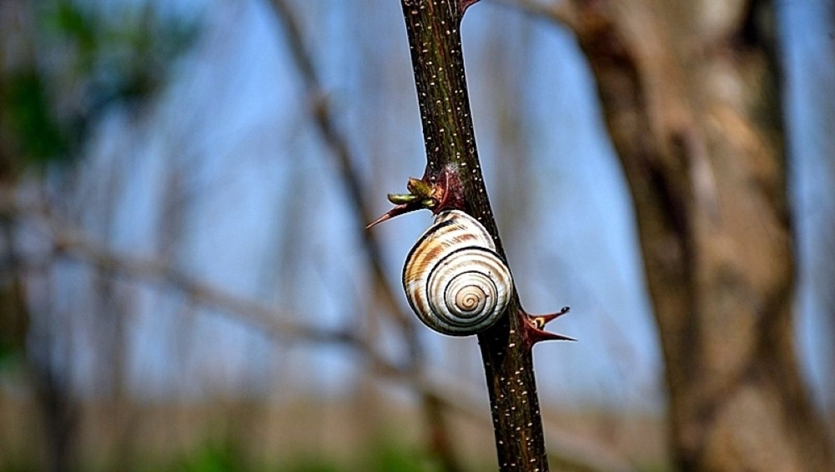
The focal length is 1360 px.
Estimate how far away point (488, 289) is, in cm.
22.8
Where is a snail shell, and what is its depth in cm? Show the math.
Location: (456, 276)
Endpoints: (445, 211), (467, 335)
Size in the image = sqrt((467 - 445)^2 + (335 - 211)^2) = 126 px
Physical size: about 2.2 cm
Distance from the camera = focal length * physical size / size in the image = 1360 * 2.2 / 126 = 23.7 cm
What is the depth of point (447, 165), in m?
0.222
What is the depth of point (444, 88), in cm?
22.4
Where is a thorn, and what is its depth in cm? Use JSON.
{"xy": [538, 326], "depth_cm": 23.5}
